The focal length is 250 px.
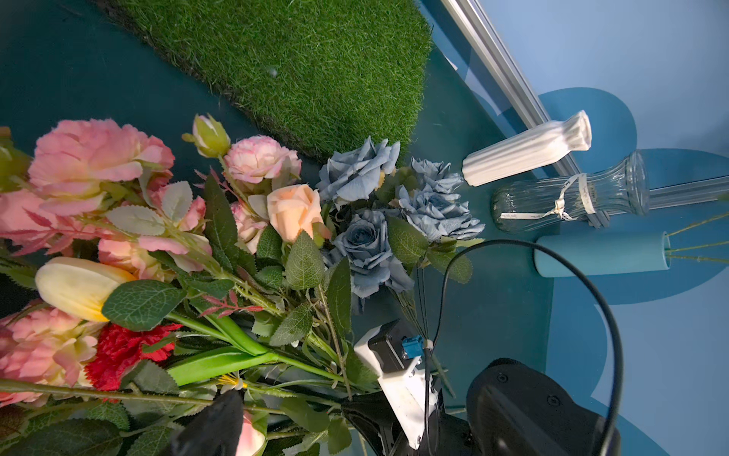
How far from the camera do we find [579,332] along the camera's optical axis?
64.4 cm

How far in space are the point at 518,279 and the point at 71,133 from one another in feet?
2.287

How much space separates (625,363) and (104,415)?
0.892 meters

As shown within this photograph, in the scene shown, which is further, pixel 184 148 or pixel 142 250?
pixel 184 148

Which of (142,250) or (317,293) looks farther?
(317,293)

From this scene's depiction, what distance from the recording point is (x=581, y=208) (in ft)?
1.407

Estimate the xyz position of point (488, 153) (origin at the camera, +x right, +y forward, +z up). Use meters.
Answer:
(0.224, 0.442, 0.152)

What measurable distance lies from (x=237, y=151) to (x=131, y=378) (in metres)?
0.169

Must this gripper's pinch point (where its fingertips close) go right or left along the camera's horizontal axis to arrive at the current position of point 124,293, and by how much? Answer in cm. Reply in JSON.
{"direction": "left", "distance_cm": 14.1}

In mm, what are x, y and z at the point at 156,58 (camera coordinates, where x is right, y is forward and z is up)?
(-183, 231, 160)

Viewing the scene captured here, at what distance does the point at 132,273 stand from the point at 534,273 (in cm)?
74.7

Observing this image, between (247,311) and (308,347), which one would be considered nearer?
(247,311)

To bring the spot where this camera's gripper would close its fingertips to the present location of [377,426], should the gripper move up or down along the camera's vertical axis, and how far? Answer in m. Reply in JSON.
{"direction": "down", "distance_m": 0.110}

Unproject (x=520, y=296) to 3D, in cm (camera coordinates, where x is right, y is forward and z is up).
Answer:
(37.1, 58.7, -10.5)

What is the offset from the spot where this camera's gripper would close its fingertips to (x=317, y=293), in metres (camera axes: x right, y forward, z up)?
(-0.037, 0.132, 0.012)

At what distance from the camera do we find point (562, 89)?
487 mm

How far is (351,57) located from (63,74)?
28.1cm

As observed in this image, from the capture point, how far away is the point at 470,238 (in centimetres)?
25.4

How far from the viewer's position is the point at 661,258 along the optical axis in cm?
46.5

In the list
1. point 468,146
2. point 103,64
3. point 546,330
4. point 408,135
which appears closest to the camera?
point 103,64

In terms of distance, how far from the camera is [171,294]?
0.163 m

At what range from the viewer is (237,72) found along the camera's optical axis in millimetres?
261

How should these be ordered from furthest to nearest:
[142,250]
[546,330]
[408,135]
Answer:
1. [546,330]
2. [408,135]
3. [142,250]

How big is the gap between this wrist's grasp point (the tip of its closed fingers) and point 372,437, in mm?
198

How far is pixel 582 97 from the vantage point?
49.0 centimetres

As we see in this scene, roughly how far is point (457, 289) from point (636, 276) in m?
0.509

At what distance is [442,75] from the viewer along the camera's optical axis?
463 millimetres
